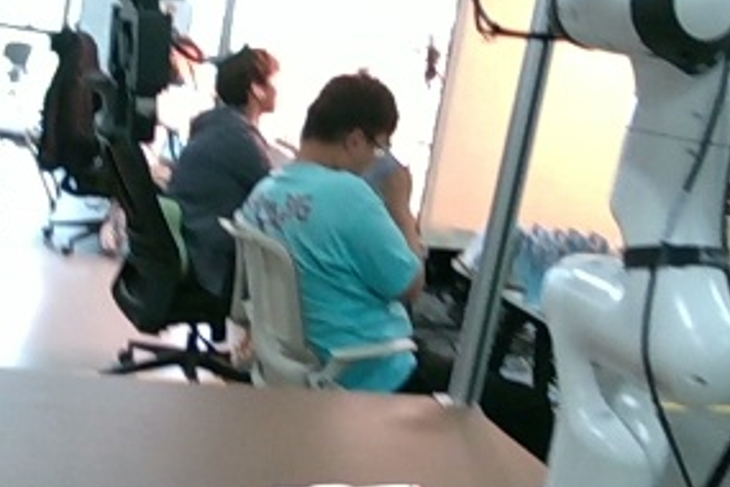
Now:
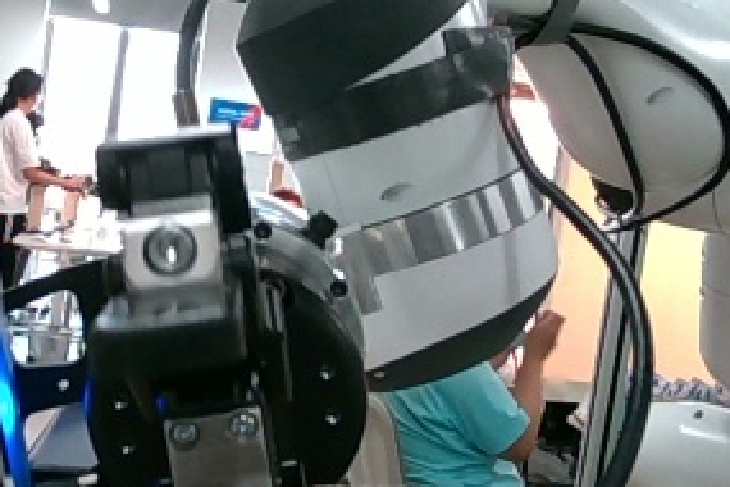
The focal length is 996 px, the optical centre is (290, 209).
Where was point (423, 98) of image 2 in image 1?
moved
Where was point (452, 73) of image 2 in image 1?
moved
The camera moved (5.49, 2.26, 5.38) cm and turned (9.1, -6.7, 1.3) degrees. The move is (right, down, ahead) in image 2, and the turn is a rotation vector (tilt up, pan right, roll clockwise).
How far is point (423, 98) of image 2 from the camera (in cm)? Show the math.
Same point in image 1: it moved, so can't triangulate
Estimated depth ≈ 37.8 cm
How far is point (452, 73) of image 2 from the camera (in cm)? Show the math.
Same point in image 1: it moved, so can't triangulate
Estimated depth ≈ 37.9 cm
